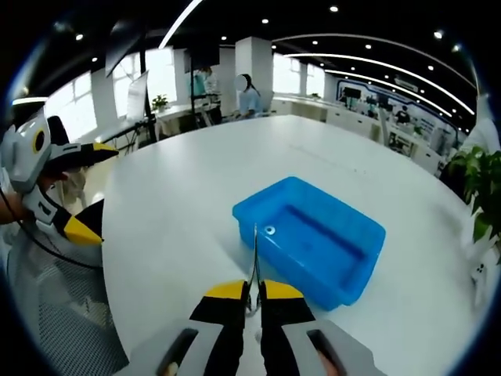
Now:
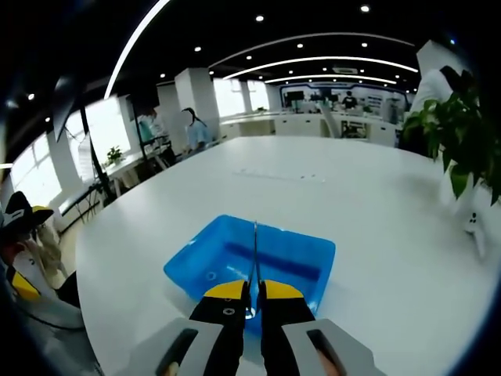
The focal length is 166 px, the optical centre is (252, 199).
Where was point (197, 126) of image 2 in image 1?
[251, 93]
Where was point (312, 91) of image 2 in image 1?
[369, 93]
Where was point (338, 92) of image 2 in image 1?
[394, 103]
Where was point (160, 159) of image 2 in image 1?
[207, 116]
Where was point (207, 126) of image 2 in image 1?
[261, 96]
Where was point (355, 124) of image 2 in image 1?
[402, 141]
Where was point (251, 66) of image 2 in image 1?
[315, 51]
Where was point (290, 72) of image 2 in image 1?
[352, 68]
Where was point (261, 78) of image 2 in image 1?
[322, 66]
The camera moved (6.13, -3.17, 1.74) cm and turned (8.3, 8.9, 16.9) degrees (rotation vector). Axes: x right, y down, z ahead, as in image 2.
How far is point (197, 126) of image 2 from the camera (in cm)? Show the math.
Same point in image 1: (251, 93)
Lens distortion: too large to triangulate
Depth by eye: about 193.9 cm
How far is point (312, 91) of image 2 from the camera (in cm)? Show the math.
Same point in image 1: (369, 93)
Lens distortion: too large to triangulate
Depth by eye: about 428.2 cm
